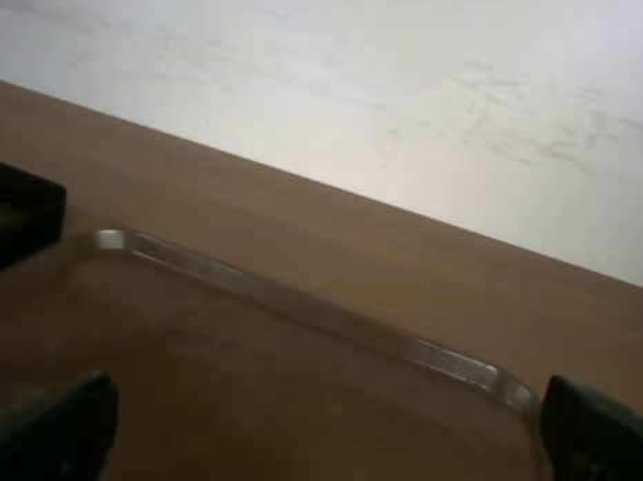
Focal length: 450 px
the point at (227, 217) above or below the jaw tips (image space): above
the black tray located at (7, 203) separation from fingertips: 44.4 cm
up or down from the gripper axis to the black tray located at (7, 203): down
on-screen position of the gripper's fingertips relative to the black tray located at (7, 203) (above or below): below
